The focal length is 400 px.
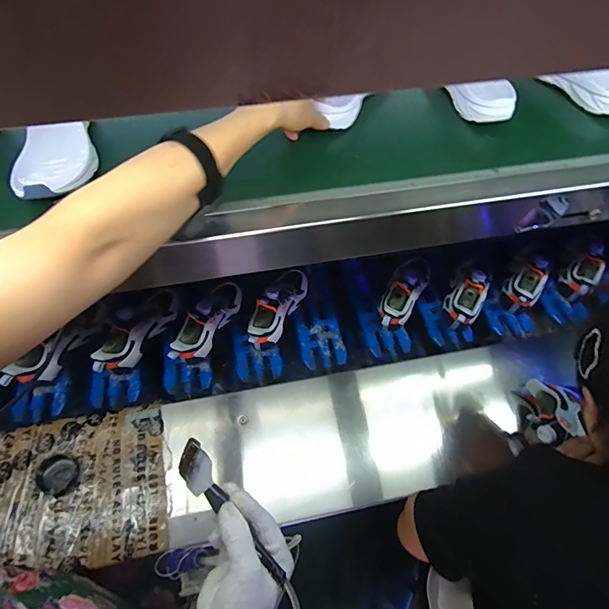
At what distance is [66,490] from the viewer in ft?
2.136

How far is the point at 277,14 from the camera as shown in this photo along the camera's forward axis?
5.49 inches

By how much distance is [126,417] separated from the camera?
2.343 feet

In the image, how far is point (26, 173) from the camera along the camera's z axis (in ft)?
1.567

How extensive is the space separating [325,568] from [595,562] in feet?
2.872

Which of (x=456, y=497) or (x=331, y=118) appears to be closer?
(x=331, y=118)

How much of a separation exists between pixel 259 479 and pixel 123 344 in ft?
2.279

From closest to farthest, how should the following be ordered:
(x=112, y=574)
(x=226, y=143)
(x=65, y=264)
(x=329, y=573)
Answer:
1. (x=65, y=264)
2. (x=226, y=143)
3. (x=112, y=574)
4. (x=329, y=573)

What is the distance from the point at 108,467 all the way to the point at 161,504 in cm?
11.5

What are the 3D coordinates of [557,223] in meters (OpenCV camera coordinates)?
(0.356, -0.113, 0.559)

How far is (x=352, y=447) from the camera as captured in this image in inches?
48.60

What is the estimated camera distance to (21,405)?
757 millimetres

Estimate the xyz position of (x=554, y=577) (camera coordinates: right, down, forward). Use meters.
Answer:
(0.335, 0.365, 0.533)

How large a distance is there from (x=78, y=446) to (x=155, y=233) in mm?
531

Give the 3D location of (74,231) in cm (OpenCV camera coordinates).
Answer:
(-16.4, -5.2, 28.4)

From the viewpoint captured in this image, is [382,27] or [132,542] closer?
[382,27]

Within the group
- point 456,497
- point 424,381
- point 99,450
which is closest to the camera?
point 456,497

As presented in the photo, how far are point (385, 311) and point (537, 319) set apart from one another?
54.4 centimetres

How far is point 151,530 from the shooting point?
0.630 m

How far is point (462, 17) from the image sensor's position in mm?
157

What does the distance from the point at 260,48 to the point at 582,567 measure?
0.694 m

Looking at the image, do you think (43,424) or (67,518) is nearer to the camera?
(67,518)

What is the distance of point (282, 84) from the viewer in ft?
0.525
